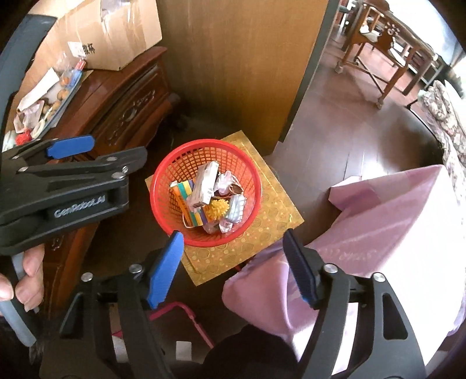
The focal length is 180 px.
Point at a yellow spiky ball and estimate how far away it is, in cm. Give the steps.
Position in the image: (217, 208)
Edge pixels: (206, 217), (227, 200)
Span in pixels = sqrt((227 - 206)^2 + (217 - 200)^2) = 27 px
Real span: about 5.9 cm
Distance = focal length * real span / span in pixels = 180 * 5.9 / 27 = 39.3 cm
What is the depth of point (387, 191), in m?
0.390
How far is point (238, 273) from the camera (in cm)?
45.5
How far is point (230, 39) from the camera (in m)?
0.348
